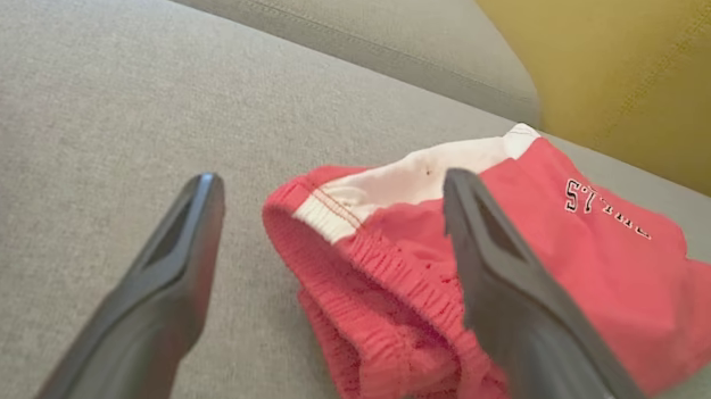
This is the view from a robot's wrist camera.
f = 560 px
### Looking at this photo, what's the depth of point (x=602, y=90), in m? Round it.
0.74 metres

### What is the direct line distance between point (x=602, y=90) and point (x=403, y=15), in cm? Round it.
29 centimetres

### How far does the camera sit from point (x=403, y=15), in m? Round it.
0.68 metres

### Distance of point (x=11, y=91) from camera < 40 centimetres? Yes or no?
yes

